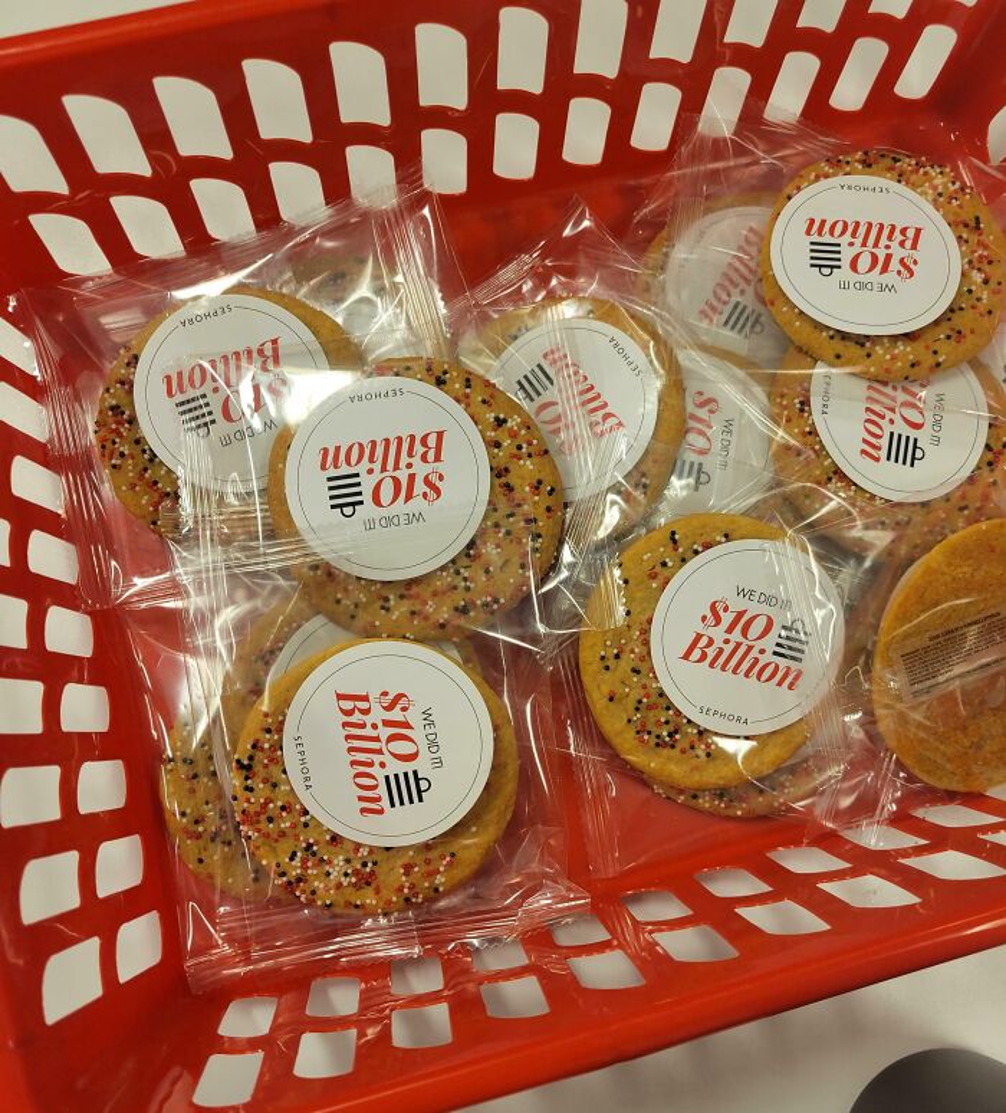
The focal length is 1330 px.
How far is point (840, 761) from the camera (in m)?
0.363
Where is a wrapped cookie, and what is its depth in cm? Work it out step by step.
Pixel: (230, 380)
Edges: (71, 488), (428, 194)
Apparent span = √((428 - 71)² + (488 - 194)²) = 462 px
Real span ≈ 13.1 cm
Depth = focal length × real span / apparent span = 1330 × 13.1 / 462 = 37.7 cm
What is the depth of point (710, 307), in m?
0.391
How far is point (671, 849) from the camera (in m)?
0.384
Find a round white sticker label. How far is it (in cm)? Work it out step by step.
Pixel: (388, 744)
Edges: (283, 734), (492, 752)
Apparent span = √((492 - 283)² + (752 - 734)²) = 210 px
Real span ≈ 5.3 cm
Depth = focal length × real span / apparent span = 1330 × 5.3 / 210 = 33.6 cm
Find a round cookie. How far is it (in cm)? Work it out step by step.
Pixel: (487, 550)
Edges: (347, 627), (542, 437)
Apparent span = √((542 - 347)² + (627 - 437)²) = 272 px
Real span ≈ 7.1 cm
Depth = focal length × real span / apparent span = 1330 × 7.1 / 272 = 34.7 cm
